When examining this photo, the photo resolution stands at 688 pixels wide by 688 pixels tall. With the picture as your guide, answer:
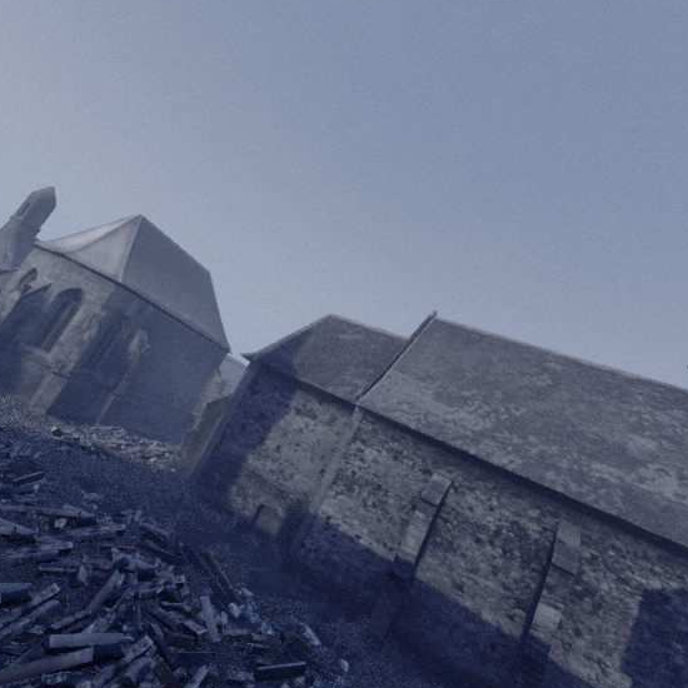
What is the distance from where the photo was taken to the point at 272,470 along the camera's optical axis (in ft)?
59.4

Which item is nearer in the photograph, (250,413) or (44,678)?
(44,678)

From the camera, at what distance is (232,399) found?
2229 cm

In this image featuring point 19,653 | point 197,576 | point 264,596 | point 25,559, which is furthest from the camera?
point 264,596

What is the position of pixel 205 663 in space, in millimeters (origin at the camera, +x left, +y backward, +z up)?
(2725, -8096, -6364)

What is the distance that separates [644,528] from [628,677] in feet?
13.3

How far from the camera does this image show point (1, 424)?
1580 centimetres

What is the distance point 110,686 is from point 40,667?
1051mm

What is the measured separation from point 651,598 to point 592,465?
4.00 meters

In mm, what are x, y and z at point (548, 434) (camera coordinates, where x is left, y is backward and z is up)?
(-7899, -15064, -3518)

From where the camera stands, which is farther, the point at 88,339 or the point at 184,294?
the point at 184,294

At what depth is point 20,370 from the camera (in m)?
20.4

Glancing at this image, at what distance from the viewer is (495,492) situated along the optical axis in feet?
45.9

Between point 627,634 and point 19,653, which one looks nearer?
point 19,653

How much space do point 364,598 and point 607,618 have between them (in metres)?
7.62

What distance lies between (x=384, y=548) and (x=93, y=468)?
11982 millimetres

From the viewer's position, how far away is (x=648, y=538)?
39.3 ft

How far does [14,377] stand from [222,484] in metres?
11.7

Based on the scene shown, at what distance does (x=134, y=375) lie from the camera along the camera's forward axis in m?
23.4

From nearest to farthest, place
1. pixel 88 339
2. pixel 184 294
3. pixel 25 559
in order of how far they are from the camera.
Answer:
pixel 25 559 → pixel 88 339 → pixel 184 294

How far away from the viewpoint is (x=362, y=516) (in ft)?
50.3

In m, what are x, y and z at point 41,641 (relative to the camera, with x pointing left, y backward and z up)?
(4.88, -6.73, -4.83)

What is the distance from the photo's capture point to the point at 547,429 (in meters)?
15.2
